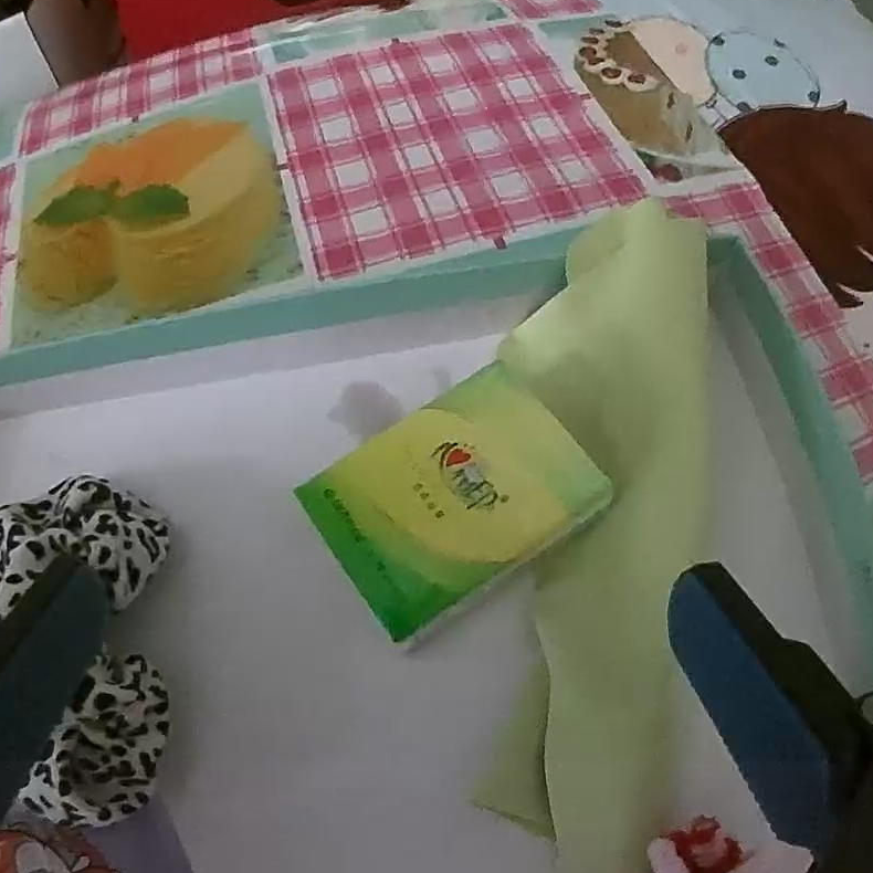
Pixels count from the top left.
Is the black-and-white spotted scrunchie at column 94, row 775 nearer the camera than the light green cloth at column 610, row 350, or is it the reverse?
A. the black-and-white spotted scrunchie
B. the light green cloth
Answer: A
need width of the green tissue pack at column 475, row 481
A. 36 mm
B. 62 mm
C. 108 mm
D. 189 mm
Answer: B
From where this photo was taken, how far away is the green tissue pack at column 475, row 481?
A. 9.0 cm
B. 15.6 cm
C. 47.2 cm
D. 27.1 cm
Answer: B
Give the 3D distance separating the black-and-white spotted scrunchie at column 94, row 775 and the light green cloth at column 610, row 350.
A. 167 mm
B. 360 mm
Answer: A
